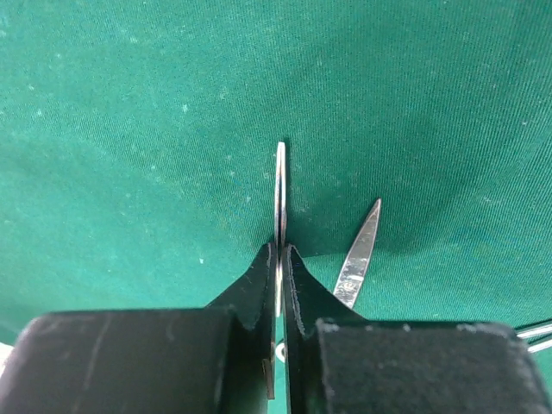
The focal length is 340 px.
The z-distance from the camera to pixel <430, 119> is 9.8 cm.
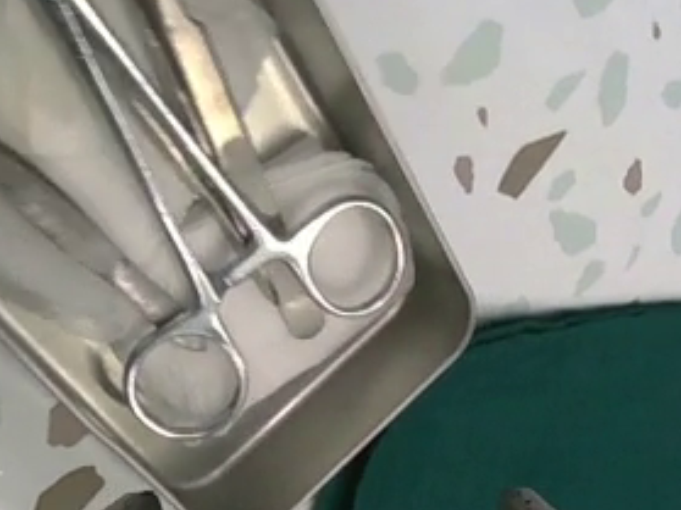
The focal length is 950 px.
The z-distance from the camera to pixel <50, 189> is 19.6 cm.
